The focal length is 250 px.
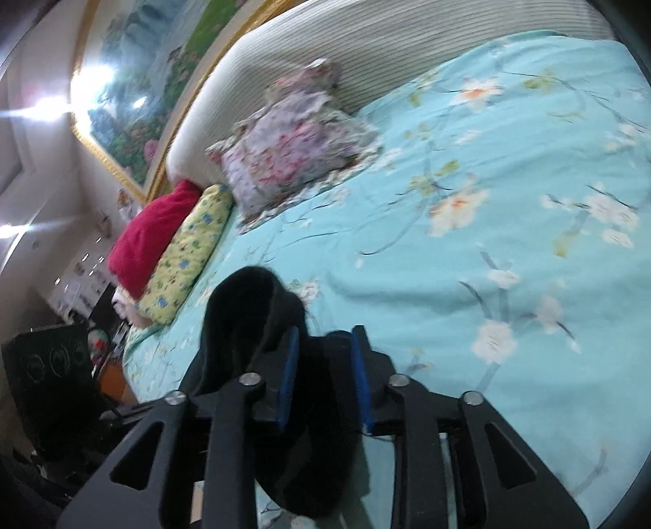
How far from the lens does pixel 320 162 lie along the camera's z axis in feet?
1.463

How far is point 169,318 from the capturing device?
0.641 m

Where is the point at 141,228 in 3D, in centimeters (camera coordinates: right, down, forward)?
(-60.2, -13.2, 66.5)

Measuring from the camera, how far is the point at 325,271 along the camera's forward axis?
298 mm

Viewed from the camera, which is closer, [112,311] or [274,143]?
[274,143]

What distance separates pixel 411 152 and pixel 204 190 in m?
0.760

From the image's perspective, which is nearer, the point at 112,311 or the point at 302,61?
the point at 302,61

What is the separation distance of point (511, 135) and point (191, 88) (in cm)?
101.0

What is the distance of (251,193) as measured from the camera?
22.22 inches

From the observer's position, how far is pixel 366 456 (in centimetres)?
11.6

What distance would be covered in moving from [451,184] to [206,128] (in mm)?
660

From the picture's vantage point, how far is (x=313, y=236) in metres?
0.377

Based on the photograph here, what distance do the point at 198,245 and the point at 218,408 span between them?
756 millimetres

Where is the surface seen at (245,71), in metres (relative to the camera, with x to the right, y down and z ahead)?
(-0.178, -0.448, 0.420)

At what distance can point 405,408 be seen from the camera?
62 millimetres

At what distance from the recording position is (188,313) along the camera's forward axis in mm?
575

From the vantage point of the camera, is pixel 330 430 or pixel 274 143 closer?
pixel 330 430

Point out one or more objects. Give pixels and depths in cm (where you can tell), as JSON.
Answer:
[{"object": "framed landscape", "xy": [134, 101]}, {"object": "red cushion", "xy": [150, 235], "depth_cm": 66.8}]
